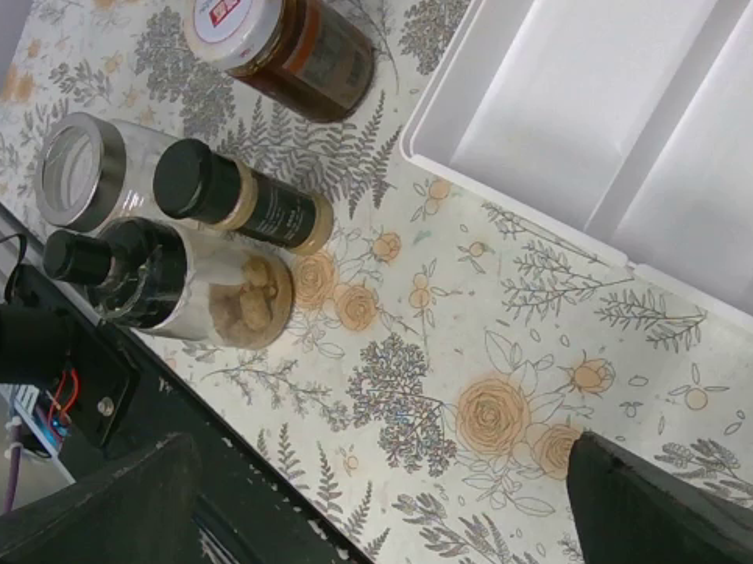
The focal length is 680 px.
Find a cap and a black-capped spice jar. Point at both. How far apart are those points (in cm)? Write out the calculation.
Cap: pixel (233, 13), depth ≈ 33.7 cm
Black-capped spice jar: pixel (209, 189), depth ≈ 33.2 cm
Gap in the image plane ≈ 9.1 cm
Depth gap = 33.7 − 33.2 = 0.5 cm
Total distance = √(gap in the image plane² + depth gap²) = √(9.1² + 0.5²) = 9.1 cm
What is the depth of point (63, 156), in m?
0.397
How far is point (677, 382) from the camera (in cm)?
29.8
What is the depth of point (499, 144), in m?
0.352
